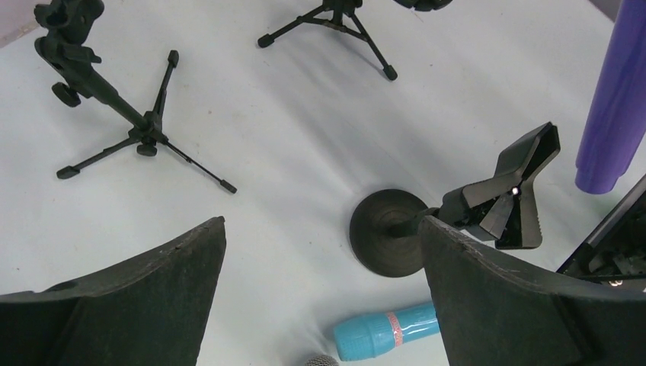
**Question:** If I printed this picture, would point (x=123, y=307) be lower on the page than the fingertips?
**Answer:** Yes.

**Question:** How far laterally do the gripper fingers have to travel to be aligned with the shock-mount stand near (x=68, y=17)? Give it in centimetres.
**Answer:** Roughly 19cm to the left.

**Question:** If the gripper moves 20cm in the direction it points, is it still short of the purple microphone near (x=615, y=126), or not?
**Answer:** No

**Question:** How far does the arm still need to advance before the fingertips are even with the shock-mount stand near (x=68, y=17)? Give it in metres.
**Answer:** That'd be 0.17m.

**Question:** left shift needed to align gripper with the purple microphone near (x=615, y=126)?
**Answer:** No

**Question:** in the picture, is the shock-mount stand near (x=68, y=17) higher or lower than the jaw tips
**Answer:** The shock-mount stand near (x=68, y=17) is higher in the picture.

